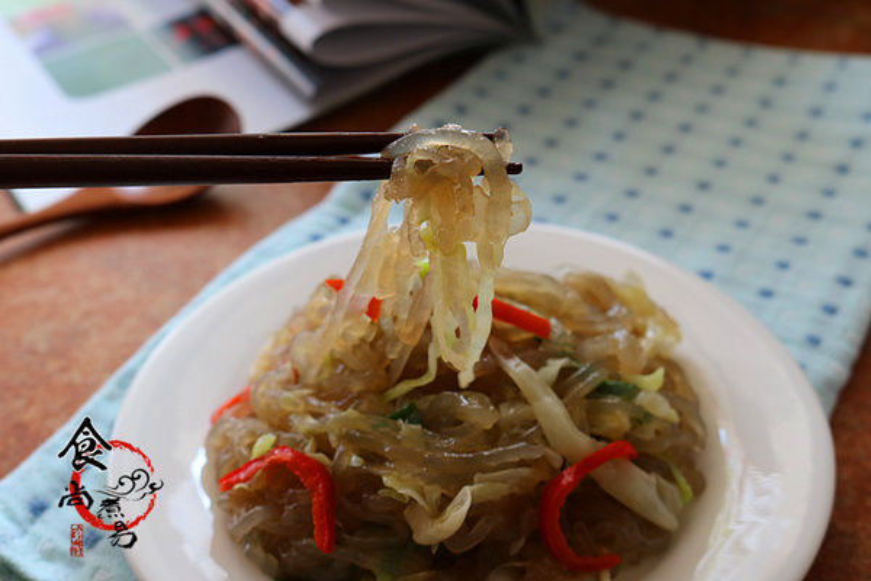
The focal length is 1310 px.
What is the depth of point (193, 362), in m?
0.41
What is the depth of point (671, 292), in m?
0.43
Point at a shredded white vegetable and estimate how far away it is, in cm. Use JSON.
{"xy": [584, 445], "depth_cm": 36.4}
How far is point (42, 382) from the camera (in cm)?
46.4
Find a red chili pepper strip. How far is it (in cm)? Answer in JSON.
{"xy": [559, 498], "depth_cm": 35.9}
